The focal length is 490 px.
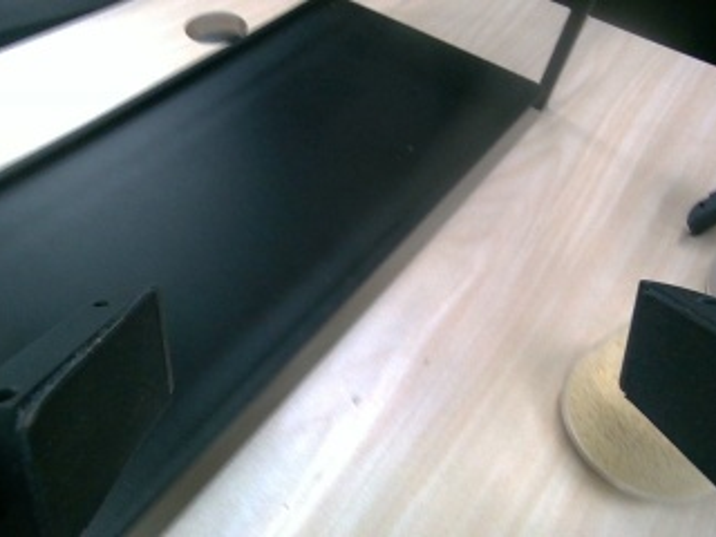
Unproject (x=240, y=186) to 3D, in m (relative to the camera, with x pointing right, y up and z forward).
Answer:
(-0.068, 0.047, 0.279)

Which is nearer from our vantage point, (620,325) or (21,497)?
(21,497)

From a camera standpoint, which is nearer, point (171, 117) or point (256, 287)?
point (256, 287)

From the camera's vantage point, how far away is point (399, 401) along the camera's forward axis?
0.709ft

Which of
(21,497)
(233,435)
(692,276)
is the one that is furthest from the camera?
(692,276)

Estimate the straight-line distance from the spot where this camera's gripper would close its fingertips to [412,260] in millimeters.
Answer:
153

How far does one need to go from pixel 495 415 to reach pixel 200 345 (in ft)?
0.45

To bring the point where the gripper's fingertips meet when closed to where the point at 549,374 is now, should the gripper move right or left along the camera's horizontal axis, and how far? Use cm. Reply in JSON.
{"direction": "right", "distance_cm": 8.2}

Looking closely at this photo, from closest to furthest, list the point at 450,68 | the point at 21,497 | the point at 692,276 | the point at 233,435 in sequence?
the point at 21,497
the point at 233,435
the point at 692,276
the point at 450,68

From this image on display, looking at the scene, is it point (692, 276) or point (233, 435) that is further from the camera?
point (692, 276)

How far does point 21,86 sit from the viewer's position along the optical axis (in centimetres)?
32.7

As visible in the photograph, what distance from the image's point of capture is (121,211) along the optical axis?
26.4 centimetres

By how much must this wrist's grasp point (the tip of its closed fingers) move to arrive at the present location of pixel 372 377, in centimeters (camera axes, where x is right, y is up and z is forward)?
(-0.1, -4.3, 10.9)

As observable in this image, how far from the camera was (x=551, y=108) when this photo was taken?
1.179 ft

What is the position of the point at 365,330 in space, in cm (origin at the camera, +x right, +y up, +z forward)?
(0.4, -3.0, 23.6)

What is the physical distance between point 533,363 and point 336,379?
3.70 inches

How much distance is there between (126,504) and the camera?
0.18m

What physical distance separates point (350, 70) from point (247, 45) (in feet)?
0.28

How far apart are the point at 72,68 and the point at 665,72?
46.5cm

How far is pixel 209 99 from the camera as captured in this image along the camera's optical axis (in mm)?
328

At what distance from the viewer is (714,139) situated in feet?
1.15

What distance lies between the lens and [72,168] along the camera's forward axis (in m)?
0.28

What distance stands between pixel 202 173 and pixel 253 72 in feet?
0.36

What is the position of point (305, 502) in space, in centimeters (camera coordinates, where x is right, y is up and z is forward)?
(-2.1, -9.2, 18.8)

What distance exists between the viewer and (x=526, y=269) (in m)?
0.27

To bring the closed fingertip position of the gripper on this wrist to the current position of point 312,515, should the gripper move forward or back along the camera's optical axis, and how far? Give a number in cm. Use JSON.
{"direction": "forward", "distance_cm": 7.3}

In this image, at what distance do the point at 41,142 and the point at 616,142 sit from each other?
1.250 ft
